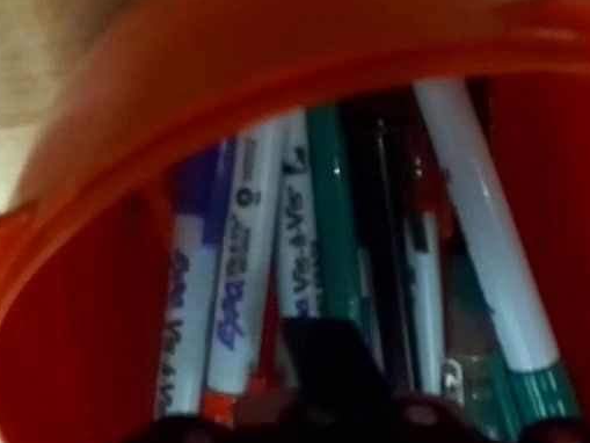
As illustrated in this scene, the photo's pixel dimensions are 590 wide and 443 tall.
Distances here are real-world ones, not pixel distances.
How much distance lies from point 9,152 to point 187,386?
0.078 metres

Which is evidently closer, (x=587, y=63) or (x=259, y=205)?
(x=587, y=63)

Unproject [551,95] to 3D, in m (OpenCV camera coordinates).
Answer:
(0.053, -0.026, 0.192)

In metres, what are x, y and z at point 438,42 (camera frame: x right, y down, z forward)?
(0.017, -0.022, 0.111)

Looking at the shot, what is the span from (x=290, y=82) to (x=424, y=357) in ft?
0.251

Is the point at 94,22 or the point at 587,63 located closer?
the point at 587,63

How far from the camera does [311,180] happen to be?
16.6 cm

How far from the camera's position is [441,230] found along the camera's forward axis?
17.3cm

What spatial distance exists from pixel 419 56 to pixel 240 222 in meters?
0.059

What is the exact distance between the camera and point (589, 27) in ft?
0.388

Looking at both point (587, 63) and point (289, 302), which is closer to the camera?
point (587, 63)

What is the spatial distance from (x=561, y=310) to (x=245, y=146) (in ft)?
0.285

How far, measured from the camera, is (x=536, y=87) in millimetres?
193

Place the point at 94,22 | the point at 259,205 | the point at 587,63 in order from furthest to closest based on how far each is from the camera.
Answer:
the point at 94,22 → the point at 259,205 → the point at 587,63

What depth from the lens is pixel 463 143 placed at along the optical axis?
16.6 cm

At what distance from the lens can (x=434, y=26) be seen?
11.4 centimetres

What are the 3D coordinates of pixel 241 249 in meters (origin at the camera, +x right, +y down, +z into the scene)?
(-0.010, 0.005, 0.160)

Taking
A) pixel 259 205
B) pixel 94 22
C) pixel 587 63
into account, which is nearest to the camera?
pixel 587 63

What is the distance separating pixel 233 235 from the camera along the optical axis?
160mm

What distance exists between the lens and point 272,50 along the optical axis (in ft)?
0.383

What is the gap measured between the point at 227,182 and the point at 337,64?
0.183 ft

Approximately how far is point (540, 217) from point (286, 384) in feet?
0.277

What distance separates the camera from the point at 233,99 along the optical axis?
0.112 m
